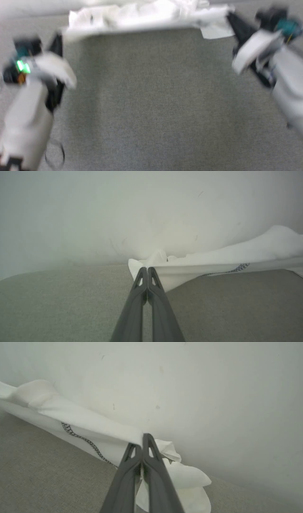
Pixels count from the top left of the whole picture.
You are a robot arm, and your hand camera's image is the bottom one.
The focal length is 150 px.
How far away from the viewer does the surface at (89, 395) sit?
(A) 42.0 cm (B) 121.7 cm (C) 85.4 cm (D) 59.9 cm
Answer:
(A)
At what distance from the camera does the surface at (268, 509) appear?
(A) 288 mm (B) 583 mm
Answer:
(A)
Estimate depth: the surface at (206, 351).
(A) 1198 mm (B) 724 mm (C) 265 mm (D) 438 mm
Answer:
(C)
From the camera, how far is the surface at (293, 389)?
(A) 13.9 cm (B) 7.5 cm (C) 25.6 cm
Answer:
(C)
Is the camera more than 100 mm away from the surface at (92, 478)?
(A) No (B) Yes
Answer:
(B)
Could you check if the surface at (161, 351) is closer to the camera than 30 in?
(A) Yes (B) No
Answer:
(A)
